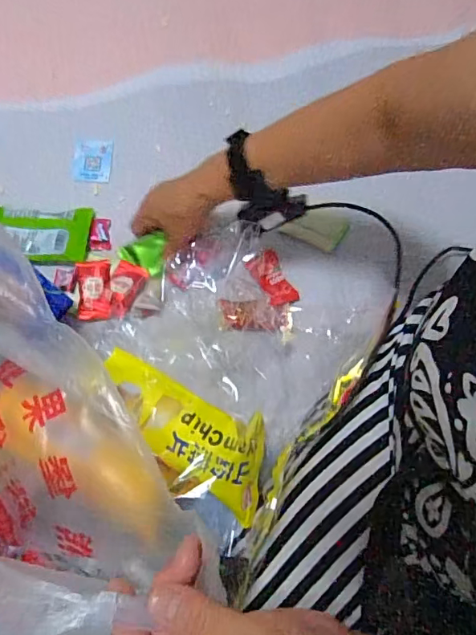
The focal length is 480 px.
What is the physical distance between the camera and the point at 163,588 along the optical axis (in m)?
0.249

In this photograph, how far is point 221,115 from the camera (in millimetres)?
681

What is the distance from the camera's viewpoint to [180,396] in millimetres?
473

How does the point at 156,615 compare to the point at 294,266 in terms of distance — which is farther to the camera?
the point at 294,266

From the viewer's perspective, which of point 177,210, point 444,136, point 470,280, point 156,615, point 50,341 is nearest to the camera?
point 156,615

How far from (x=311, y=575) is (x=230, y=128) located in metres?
0.565

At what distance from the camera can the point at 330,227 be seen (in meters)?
0.610

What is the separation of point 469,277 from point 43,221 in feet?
1.583

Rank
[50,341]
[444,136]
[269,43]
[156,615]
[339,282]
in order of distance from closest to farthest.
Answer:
[156,615] < [444,136] < [50,341] < [339,282] < [269,43]

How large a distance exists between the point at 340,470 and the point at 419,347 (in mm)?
169

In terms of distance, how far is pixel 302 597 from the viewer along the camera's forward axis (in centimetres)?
41.6

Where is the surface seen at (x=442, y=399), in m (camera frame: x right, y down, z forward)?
(0.126, 0.051, 0.297)

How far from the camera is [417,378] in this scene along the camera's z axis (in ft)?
1.063

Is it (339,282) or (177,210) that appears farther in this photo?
(339,282)

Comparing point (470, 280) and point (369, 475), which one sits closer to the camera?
point (470, 280)

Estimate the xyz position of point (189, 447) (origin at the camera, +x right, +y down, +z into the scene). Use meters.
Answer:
(-0.045, 0.123, 0.450)

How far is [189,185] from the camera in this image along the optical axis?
51.8cm

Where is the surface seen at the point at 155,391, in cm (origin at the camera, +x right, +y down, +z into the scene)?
(-8.1, 7.4, 47.2)

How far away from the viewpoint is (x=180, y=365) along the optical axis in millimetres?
547

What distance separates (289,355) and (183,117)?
0.370m

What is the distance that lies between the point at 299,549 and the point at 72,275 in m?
0.392

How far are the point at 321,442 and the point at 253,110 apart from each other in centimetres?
47.3

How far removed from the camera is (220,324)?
1.836ft
